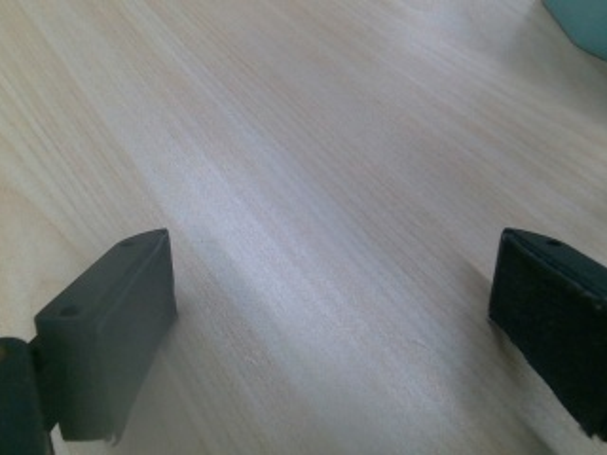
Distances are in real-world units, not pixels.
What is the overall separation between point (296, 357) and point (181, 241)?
0.045 metres

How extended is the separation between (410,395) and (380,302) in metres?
0.023

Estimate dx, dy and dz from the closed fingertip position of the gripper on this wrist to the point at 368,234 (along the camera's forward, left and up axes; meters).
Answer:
(0.003, -0.012, 0.007)

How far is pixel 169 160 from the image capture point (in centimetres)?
12.9

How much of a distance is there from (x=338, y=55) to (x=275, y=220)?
0.072 m

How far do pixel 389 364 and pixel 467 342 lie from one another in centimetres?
2.0

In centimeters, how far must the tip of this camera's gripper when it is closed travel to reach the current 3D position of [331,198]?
1.9

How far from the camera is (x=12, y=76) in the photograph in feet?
0.485

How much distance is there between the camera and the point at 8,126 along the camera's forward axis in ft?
0.447

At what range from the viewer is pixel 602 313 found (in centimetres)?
6.3

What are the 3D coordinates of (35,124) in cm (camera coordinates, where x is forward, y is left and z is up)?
(13.7, 9.1, 3.5)

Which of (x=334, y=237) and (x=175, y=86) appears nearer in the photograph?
(x=334, y=237)

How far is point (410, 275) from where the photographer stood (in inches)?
4.33

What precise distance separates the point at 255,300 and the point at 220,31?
0.361 ft

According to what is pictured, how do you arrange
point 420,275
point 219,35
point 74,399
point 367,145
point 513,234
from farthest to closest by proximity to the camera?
point 219,35
point 367,145
point 420,275
point 513,234
point 74,399

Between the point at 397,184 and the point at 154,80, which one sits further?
the point at 154,80

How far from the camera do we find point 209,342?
0.102m

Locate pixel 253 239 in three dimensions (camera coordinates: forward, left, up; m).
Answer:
(0.115, 0.014, -0.003)

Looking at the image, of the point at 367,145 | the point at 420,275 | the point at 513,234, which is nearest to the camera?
the point at 513,234

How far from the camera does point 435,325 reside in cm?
10.4

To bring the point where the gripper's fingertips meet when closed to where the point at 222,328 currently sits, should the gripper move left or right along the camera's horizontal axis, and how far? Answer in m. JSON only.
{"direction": "left", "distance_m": 0.027}

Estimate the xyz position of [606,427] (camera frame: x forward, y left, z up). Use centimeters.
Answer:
(6.4, -4.7, -3.1)

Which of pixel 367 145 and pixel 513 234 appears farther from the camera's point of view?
pixel 367 145

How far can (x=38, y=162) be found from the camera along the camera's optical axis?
12.9 centimetres

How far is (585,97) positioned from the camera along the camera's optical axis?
0.139m

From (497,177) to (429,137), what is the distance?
2.4 cm

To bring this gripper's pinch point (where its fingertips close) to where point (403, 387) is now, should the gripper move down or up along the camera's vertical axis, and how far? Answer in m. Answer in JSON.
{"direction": "down", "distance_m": 0.029}
